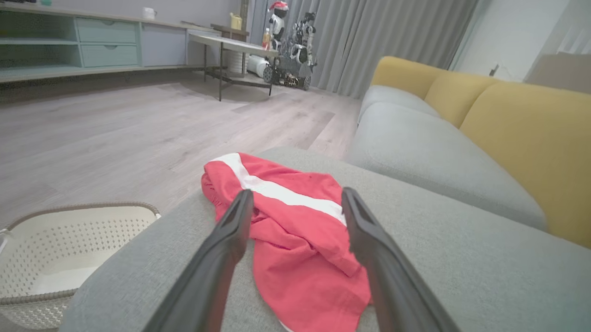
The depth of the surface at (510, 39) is 172 cm.
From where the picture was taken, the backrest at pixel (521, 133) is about 88 cm away.
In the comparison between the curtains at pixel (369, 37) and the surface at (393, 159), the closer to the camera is the surface at (393, 159).
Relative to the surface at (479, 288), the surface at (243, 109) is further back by 162 cm.
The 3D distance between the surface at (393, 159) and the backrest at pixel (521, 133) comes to 67 cm.
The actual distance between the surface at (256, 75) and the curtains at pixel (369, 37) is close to 173 cm.
